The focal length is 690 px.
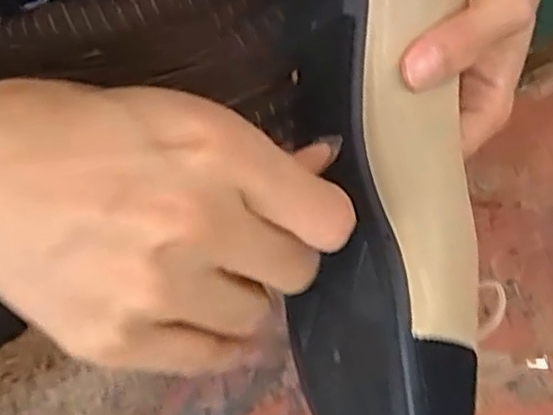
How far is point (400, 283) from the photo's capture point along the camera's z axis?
211 millimetres

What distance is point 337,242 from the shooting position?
0.205 m

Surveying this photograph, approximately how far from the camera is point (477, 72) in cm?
27.6

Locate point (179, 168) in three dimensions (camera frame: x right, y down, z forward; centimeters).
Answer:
(-2.4, -1.0, 18.7)

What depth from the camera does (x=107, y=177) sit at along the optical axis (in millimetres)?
192

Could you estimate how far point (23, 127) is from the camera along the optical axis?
20.6 centimetres

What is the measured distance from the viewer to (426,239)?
223mm

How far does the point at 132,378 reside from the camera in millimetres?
383

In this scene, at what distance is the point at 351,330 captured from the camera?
8.95 inches

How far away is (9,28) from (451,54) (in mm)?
263

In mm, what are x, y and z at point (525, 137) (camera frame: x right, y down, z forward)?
(146, -41, 381)

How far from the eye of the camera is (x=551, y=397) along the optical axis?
34.5cm

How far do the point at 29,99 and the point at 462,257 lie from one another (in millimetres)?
141

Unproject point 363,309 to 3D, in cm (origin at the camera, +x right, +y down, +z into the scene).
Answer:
(3.0, 3.3, 22.3)
